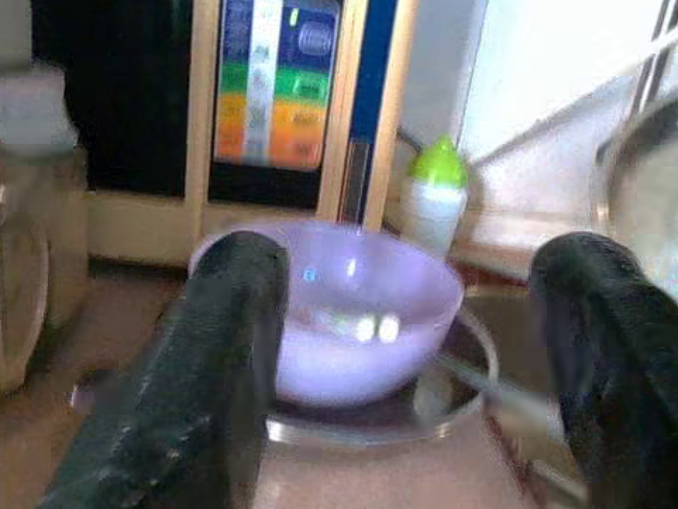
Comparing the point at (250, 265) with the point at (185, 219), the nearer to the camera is the point at (250, 265).
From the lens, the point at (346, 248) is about 36 centimetres away.
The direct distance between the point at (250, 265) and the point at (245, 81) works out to 28 centimetres.
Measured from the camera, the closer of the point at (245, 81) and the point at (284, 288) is the point at (284, 288).
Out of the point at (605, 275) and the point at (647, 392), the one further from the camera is the point at (605, 275).
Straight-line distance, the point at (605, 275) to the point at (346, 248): 28 centimetres.
